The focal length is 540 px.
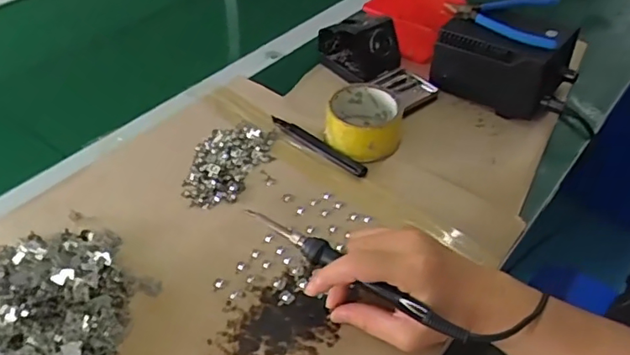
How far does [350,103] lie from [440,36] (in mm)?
141

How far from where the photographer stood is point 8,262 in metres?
0.466

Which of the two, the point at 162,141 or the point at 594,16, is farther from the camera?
the point at 594,16

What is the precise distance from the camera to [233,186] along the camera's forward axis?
577 millimetres

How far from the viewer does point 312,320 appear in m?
0.463

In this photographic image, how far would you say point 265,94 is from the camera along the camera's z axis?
0.696 metres

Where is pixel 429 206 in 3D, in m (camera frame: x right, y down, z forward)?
(0.119, 0.030, 0.567)

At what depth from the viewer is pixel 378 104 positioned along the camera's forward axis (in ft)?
2.116

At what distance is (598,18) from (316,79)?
486 millimetres

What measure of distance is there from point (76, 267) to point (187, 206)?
0.126 meters

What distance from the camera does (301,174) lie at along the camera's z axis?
591 millimetres

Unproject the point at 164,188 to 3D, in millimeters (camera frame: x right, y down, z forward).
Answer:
(-158, 11, 570)

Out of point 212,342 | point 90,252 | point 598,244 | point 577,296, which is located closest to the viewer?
point 212,342

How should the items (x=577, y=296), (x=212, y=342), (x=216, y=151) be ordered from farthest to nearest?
(x=577, y=296) > (x=216, y=151) > (x=212, y=342)

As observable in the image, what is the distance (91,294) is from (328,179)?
0.842 feet

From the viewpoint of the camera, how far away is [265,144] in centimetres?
63.1

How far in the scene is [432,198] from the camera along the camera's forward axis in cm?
57.4

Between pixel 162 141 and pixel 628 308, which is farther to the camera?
pixel 628 308

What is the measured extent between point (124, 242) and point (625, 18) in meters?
0.821

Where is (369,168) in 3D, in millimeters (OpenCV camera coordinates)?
(59, -10, 594)

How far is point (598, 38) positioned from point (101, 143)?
742 mm

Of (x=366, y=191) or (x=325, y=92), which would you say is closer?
(x=366, y=191)

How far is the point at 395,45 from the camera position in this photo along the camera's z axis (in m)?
0.706
